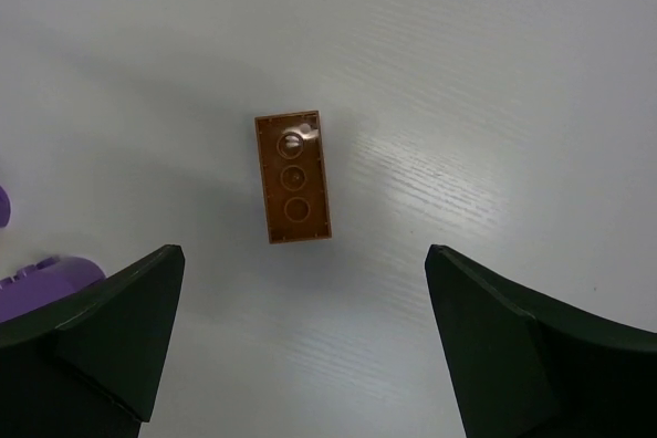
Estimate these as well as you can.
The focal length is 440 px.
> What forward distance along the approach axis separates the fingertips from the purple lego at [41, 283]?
~0.031 meters
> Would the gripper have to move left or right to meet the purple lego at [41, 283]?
Left
